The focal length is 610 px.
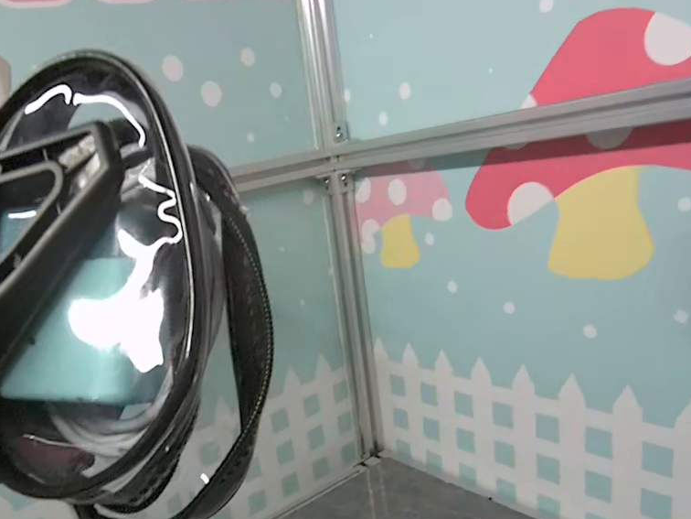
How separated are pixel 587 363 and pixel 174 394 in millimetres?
653

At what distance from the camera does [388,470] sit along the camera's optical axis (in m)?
0.872

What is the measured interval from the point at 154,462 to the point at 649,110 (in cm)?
56.3

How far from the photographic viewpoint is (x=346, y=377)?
960 millimetres

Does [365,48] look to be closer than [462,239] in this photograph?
No

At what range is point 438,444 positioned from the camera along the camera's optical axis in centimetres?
89.3

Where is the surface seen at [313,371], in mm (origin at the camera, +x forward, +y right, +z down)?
(919, -52, 159)

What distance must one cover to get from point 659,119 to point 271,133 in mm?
468

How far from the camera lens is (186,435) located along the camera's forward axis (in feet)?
0.420

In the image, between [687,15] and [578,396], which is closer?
[687,15]

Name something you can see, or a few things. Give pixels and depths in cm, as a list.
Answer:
- teal charger (68, 369): 13.6 cm

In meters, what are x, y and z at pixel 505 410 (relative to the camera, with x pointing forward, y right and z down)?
(0.793, 0.198, 0.181)

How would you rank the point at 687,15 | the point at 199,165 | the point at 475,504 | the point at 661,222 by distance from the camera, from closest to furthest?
the point at 199,165
the point at 687,15
the point at 661,222
the point at 475,504

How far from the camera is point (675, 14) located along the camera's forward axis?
591mm

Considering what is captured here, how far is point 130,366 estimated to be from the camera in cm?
13.2

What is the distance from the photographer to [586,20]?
25.49 inches

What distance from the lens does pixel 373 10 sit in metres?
0.840

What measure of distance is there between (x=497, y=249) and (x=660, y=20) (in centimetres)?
25.6
